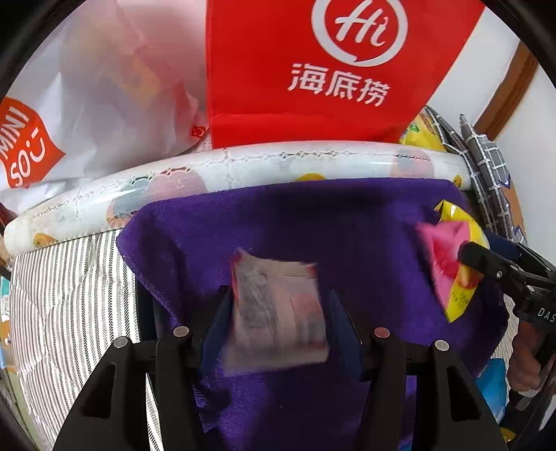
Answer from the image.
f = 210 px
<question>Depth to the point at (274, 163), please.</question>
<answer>14.7 cm</answer>
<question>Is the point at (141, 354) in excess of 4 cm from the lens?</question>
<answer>Yes</answer>
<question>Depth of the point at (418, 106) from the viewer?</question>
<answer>16.8 cm</answer>
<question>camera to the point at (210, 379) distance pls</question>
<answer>10.5 cm</answer>
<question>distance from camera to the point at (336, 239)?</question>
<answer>16.8 cm</answer>
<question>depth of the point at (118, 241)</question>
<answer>10.4 cm</answer>
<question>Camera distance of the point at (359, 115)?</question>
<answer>17.7 cm</answer>
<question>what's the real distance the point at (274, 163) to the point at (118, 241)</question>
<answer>11.9 cm</answer>
